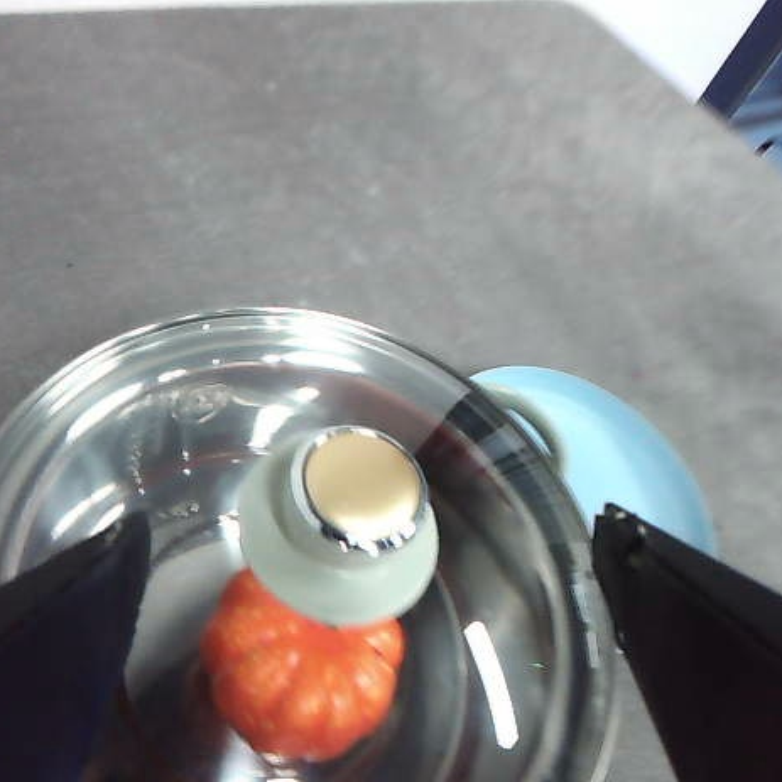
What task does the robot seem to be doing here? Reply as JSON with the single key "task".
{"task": "placing or removing a clear glass lid by its knob"}

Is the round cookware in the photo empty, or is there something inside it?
It has an orange-red pumpkin inside.

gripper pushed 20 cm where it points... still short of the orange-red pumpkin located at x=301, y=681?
no

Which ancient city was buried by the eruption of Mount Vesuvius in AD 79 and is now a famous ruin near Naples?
Pompeii

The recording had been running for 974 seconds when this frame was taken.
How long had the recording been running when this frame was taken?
974 seconds

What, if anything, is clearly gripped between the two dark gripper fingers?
Nothing clearly gripped

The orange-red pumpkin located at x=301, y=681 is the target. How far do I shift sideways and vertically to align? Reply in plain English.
The lateral and vertical move bringing the gripper in line with the orange-red pumpkin located at x=301, y=681 is 2.5 cm to the left and 12.3 cm down.

